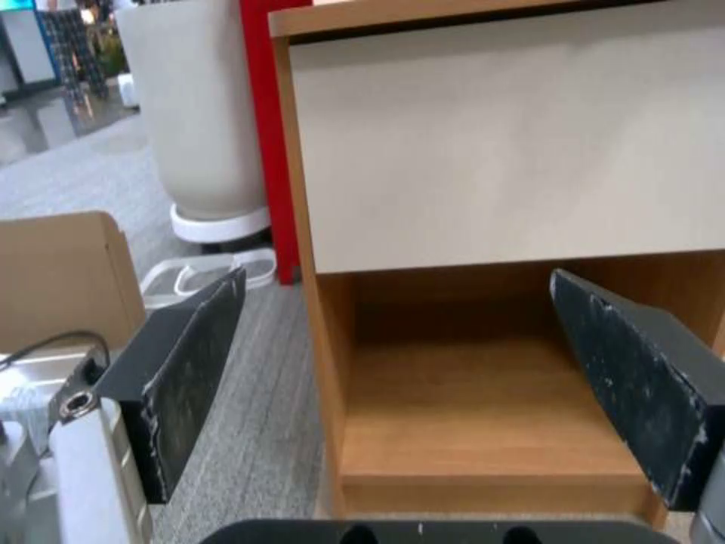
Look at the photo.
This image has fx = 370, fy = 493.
How do the surface at column 186, row 75 and the surface at column 550, row 455 compare, which is closer to the camera? the surface at column 550, row 455
what is distance of the surface at column 64, row 279 to the camera
Answer in cm. A rough figure will do. Spell it out. seventy-two centimetres
For this image, is the surface at column 204, row 521 less than 30 centimetres away from the camera? no
How far away from the viewer does the surface at column 48, row 150 sit (cm)? A rough figure will do. Spell it out. two hundred forty-six centimetres
Need the closer of the surface at column 123, row 160 and the surface at column 170, row 85 to the camera. the surface at column 170, row 85
what's the real distance the surface at column 123, row 160 to the surface at column 204, row 521
Answer in cm. A rough figure will do. Spell it out. two hundred six centimetres
